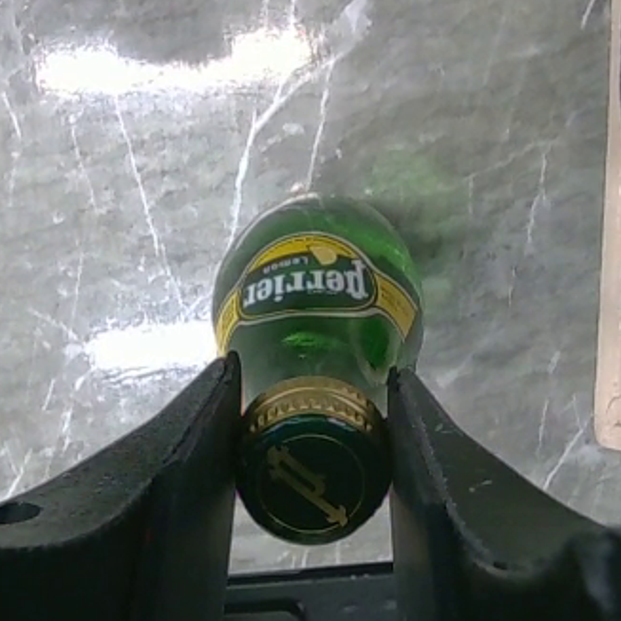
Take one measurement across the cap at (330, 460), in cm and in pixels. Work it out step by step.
Physical size ≈ 1.9 cm
Endpoints: (238, 460), (390, 460)
Apparent size = 390 − 238 = 152 px
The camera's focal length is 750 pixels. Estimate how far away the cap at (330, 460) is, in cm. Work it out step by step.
Distance = focal length × physical size ÷ apparent size = 750 × 1.9 ÷ 152 = 9.4 cm
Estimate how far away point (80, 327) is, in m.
0.352
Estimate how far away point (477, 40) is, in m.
0.327
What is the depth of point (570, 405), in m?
0.360
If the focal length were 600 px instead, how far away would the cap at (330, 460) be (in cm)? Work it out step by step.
Distance = focal length × physical size ÷ apparent size = 600 × 1.9 ÷ 152 = 7.5 cm
